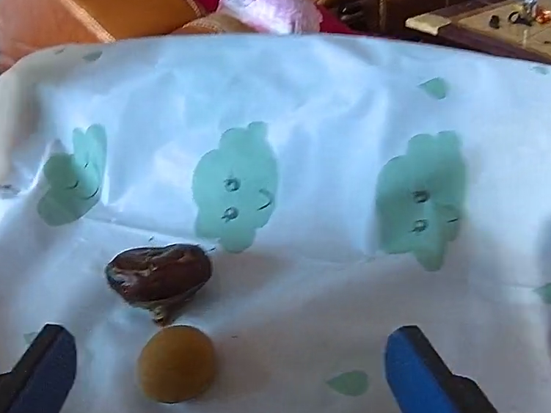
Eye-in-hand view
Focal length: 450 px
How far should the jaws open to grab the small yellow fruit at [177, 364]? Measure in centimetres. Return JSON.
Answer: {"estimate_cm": 2.8}
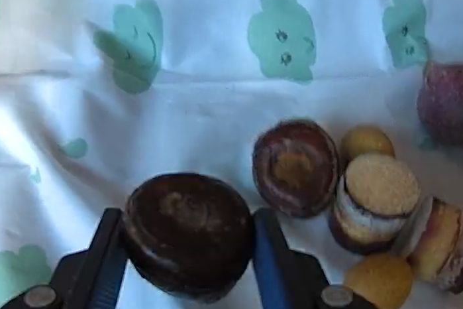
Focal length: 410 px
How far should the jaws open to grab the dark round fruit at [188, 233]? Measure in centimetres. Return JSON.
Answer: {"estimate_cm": 3.6}
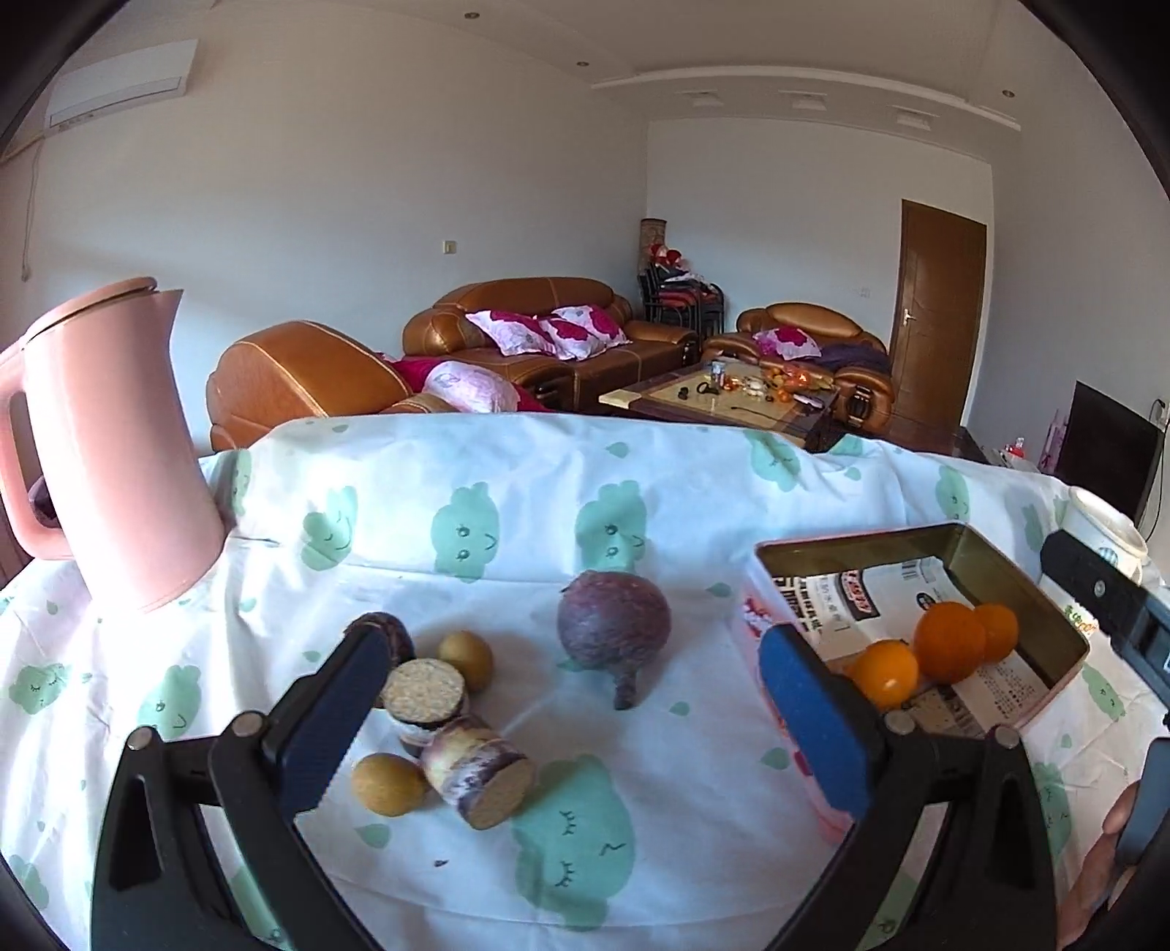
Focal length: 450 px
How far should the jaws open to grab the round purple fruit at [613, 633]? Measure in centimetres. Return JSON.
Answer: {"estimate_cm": 4.7}
